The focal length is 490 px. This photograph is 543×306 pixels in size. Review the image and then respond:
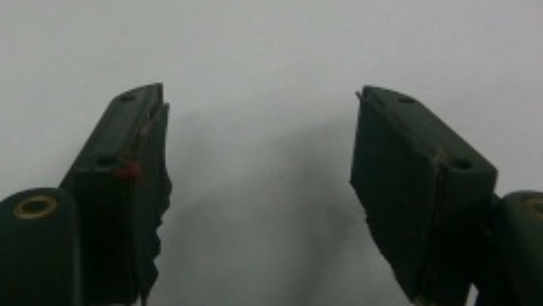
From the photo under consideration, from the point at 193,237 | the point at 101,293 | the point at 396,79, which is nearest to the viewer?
the point at 101,293

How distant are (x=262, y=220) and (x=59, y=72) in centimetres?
7.5

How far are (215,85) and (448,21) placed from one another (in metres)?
0.072

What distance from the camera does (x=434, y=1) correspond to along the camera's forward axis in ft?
0.495

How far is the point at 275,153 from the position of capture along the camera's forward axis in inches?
5.03

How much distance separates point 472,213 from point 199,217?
6.5 centimetres

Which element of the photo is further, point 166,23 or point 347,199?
point 166,23

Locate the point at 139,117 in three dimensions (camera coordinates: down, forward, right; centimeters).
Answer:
(-0.6, 8.3, -2.3)

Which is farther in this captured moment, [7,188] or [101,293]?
[7,188]

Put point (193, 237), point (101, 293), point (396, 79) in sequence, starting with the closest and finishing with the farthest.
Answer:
point (101, 293)
point (193, 237)
point (396, 79)

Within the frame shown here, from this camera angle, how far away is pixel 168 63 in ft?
0.457

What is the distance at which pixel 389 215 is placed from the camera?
8.7cm

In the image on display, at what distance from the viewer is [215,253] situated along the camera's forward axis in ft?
0.380

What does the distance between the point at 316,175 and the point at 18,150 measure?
0.262 ft

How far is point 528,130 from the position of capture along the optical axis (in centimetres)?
13.1

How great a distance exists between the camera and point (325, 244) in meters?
0.118

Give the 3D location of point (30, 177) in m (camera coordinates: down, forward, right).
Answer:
(0.007, 0.123, -0.064)

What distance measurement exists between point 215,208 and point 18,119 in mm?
63

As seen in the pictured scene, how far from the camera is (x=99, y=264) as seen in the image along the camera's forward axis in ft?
0.234

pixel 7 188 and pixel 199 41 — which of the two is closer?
pixel 7 188

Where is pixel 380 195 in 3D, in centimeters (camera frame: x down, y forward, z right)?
(0.7, 9.0, 1.9)

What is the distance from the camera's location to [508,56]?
14.2cm

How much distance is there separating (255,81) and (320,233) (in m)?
0.046
